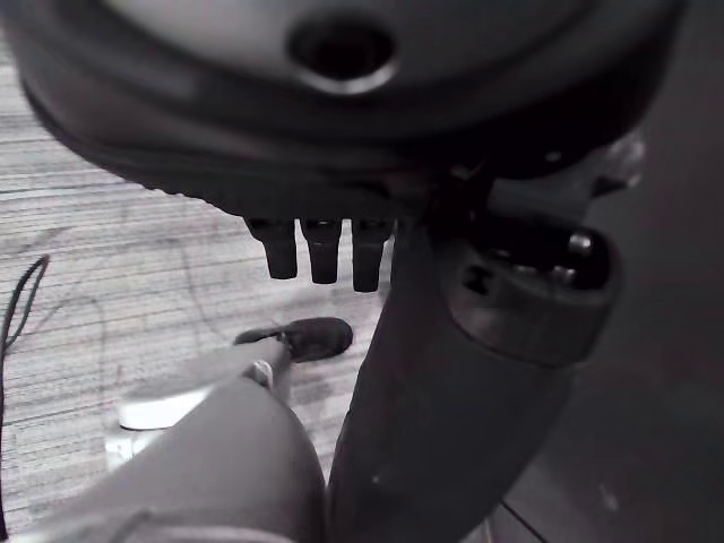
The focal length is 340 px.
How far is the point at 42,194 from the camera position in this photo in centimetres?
53.5

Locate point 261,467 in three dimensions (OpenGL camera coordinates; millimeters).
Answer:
(-40, -71, -133)

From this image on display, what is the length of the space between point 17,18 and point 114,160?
0.032 meters

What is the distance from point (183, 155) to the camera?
6.8cm

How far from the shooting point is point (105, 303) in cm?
53.7

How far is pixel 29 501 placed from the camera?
19.21 inches

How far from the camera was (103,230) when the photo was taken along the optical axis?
21.77 inches

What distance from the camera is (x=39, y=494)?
49.1 centimetres

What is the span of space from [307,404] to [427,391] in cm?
55.3

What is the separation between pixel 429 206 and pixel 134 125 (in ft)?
0.187

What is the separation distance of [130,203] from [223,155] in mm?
627

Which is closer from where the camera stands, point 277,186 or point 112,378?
point 277,186

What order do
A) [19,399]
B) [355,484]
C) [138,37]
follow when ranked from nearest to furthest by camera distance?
[138,37], [355,484], [19,399]

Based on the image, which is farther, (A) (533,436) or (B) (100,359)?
(B) (100,359)

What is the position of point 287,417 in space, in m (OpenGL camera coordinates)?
(-0.038, -0.066, -0.169)

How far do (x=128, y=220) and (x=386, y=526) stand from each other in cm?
62.8

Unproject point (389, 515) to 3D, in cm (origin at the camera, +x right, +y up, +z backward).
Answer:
(0.8, -7.3, -10.8)

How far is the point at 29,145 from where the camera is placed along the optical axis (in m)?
0.534

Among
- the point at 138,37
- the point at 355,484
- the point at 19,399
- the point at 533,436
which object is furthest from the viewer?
the point at 19,399

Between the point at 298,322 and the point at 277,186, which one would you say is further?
the point at 298,322

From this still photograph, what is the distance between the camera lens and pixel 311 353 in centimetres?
57.5

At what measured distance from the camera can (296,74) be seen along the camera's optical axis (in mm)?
49

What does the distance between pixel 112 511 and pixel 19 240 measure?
64.3 cm
